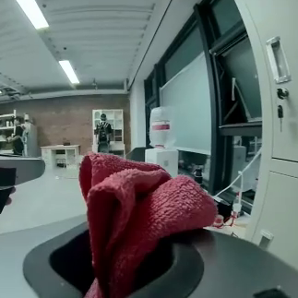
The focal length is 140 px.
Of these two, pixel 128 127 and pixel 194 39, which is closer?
pixel 194 39

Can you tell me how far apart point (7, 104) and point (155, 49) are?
183.10 inches

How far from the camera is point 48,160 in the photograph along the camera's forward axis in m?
3.326

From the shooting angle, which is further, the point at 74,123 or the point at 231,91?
the point at 74,123

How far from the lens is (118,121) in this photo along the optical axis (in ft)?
13.928

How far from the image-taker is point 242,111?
1356mm

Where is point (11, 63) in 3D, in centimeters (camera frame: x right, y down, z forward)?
(-296.7, -195.1, 186.1)

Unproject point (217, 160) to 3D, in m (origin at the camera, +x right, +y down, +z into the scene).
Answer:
(0.689, 0.121, 1.391)

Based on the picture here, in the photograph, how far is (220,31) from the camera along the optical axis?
122.7cm

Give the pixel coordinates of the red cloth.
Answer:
[132, 211]

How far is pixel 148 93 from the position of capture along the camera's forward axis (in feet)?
11.963

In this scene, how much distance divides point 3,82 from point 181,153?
15.565ft

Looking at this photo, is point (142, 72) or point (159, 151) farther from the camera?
point (142, 72)

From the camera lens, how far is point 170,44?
217.0 centimetres

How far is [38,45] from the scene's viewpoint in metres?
1.696

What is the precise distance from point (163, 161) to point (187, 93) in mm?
1131

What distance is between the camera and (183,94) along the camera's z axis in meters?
2.086

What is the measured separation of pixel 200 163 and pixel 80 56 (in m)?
3.188
